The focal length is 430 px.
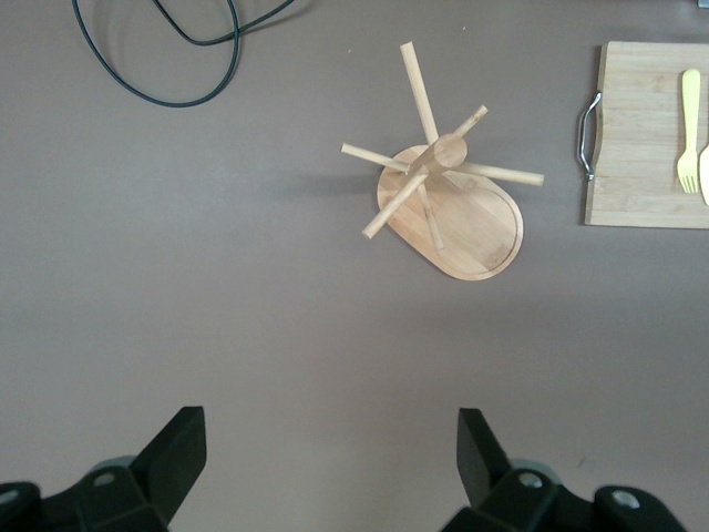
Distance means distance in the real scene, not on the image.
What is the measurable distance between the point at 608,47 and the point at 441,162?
425 mm

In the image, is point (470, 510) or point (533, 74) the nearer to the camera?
point (470, 510)

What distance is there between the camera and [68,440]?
0.65 meters

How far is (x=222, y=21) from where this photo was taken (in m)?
0.57

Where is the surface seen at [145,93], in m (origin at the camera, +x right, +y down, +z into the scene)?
(-0.289, -0.241, 0.580)

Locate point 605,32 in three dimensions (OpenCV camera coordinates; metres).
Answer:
(0.330, -0.317, 0.567)

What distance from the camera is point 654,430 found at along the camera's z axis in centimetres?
64.0

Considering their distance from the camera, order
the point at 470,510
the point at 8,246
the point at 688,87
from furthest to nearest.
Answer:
the point at 8,246 → the point at 688,87 → the point at 470,510

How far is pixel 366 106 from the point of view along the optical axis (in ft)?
1.91

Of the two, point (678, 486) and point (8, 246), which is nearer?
point (8, 246)

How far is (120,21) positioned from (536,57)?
559 millimetres

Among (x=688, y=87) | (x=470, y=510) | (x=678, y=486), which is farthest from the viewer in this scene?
(x=678, y=486)

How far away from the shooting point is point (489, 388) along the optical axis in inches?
24.89

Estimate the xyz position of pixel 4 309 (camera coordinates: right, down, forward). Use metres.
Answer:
(-0.512, 0.057, 0.618)

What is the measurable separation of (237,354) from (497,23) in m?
0.58

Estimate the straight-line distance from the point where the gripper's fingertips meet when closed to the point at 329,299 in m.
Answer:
0.45

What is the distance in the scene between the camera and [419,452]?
2.119ft

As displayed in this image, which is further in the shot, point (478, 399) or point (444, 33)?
point (478, 399)

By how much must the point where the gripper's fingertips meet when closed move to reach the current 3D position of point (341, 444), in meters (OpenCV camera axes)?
(-0.014, 0.200, 0.480)

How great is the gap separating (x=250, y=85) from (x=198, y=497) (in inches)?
24.11

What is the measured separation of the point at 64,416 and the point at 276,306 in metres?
0.36

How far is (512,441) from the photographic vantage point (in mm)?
643

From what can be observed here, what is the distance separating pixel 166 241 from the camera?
0.60 metres

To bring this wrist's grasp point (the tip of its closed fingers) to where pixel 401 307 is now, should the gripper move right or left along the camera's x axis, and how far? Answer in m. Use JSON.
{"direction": "right", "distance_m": 0.073}

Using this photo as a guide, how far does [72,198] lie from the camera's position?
598 millimetres

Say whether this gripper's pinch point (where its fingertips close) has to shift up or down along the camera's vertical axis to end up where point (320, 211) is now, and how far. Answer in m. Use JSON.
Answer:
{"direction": "up", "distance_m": 0.145}

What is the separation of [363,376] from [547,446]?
0.982ft
